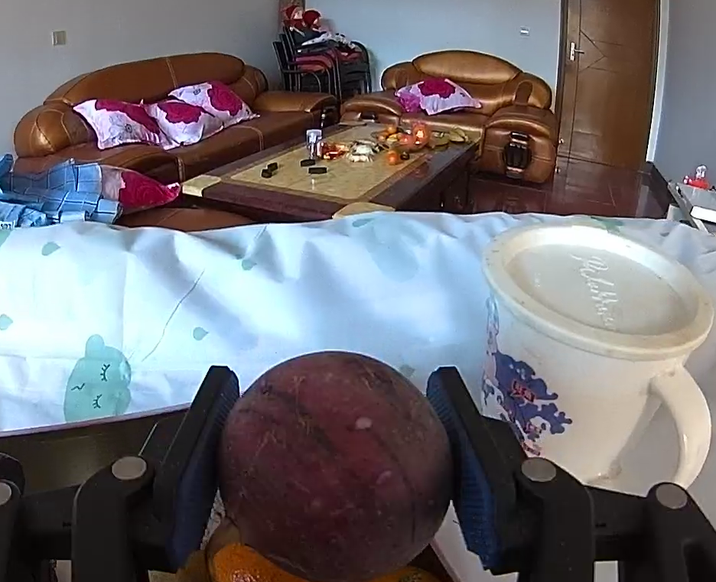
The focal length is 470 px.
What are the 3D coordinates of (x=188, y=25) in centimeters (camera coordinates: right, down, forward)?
(-127.2, -200.4, 298.8)

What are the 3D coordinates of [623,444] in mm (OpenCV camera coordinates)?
(109, 64, 164)

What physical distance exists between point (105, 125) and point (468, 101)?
2.43 metres

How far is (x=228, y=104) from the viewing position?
2776 millimetres

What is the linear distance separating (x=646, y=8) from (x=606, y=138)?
1.26 m

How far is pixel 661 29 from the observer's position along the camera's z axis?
2923 millimetres

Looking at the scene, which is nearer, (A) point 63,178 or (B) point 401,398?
(B) point 401,398

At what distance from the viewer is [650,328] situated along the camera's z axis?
0.14 metres

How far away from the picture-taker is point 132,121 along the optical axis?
2.07 meters

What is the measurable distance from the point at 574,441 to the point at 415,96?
10.942 feet

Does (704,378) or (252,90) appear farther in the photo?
(252,90)

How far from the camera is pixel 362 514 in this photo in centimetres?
7.4

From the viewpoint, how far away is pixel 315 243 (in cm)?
27.5

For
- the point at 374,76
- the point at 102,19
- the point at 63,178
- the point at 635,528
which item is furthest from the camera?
the point at 374,76

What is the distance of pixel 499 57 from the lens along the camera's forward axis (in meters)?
3.55

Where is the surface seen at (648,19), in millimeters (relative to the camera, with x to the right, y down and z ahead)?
(2521, -2220, 2927)

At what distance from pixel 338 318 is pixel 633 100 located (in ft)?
13.87

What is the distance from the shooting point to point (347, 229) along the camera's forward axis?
283 millimetres

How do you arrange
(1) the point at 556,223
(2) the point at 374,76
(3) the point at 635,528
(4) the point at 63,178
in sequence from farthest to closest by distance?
(2) the point at 374,76, (4) the point at 63,178, (1) the point at 556,223, (3) the point at 635,528

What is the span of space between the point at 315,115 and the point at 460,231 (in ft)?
10.34

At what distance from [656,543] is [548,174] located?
3.21 meters

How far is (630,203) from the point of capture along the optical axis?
2.98m
